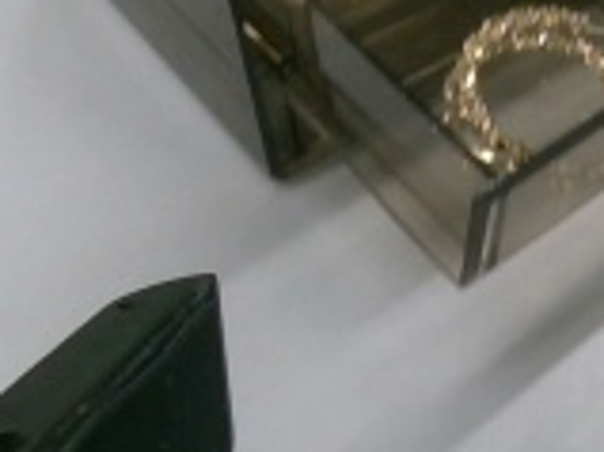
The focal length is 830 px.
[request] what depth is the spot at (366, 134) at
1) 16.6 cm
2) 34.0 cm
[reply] 1)
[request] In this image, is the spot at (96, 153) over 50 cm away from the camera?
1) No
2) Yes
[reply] 1)
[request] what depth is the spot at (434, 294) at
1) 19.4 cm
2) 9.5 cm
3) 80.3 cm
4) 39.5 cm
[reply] 1)
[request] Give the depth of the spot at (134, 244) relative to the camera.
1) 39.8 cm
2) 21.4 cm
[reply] 2)
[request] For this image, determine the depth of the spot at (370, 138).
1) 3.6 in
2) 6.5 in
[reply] 2)
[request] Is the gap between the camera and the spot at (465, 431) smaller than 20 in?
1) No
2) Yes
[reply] 2)
